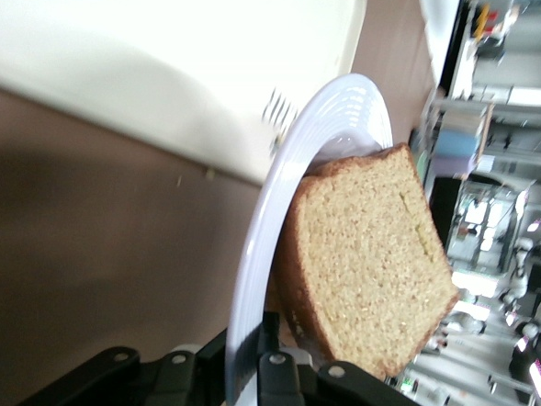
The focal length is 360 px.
Query: Camera-to-bread seen at (370, 262) range?
Result: 18.7 centimeters
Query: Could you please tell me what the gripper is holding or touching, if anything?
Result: The rim of a white plate
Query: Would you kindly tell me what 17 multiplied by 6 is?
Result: 17 multiplied by 6 is 102.
Query: Relative to the camera, is point (384, 20) farther off than point (144, 103)? Return a boolean.
Result: true
Query: Estimate how far from the lens point (207, 53) is.
Result: 23.8 centimeters
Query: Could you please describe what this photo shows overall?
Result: A black gripper is at the edge of a white plate with a thick slice of bread or cake on it, above a brown surface. A large white object with rounded edges is also on that surface. The blurry background looks like a busy indoor workspace with shelves and equipment.
